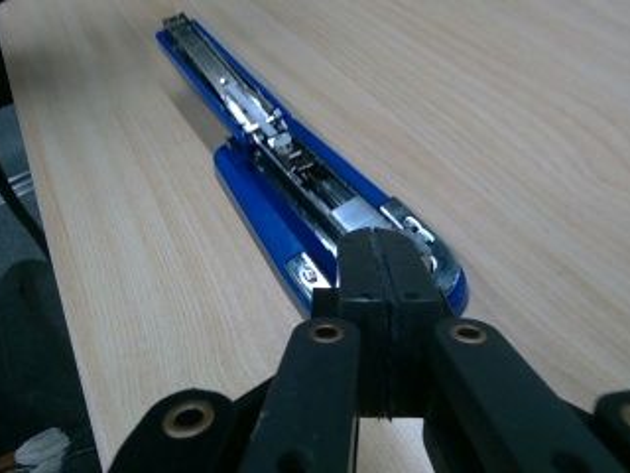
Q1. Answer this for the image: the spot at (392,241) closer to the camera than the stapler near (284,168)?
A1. yep

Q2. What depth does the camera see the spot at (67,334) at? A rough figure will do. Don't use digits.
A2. twenty-six centimetres

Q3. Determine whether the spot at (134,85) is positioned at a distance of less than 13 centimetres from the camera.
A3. nope

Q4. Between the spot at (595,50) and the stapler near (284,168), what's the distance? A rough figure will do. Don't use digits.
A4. twenty centimetres

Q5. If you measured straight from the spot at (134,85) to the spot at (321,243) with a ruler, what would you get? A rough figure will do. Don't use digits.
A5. twenty centimetres

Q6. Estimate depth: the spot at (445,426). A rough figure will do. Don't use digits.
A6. six centimetres

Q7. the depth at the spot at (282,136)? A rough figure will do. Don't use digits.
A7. eighteen centimetres

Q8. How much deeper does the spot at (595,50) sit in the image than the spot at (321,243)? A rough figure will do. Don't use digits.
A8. eight centimetres

